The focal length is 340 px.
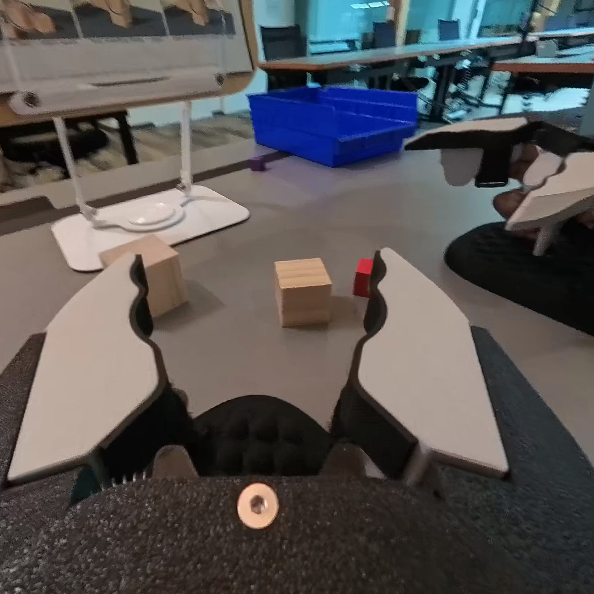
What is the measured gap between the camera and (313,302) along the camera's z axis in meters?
0.266

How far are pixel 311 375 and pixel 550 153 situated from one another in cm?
25.2

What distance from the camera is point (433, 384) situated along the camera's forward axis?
7.8 centimetres

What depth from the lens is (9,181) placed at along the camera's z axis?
8.317ft

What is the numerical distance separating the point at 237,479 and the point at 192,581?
1.3 centimetres

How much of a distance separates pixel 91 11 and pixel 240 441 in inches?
15.11

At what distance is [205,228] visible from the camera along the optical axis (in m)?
0.405

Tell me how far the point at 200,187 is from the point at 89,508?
527mm

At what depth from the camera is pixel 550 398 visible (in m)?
0.234

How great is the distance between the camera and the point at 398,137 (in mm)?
643

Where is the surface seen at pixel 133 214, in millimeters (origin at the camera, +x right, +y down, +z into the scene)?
(-220, -112, 419)

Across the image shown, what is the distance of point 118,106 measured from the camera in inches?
12.10

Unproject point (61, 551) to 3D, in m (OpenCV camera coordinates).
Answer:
(-0.032, 0.034, 0.045)

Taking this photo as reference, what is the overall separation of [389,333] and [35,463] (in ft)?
0.258

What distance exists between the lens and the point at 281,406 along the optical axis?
200mm

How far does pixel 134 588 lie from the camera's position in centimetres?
4.3

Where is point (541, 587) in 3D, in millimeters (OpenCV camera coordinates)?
(31, 38, 52)
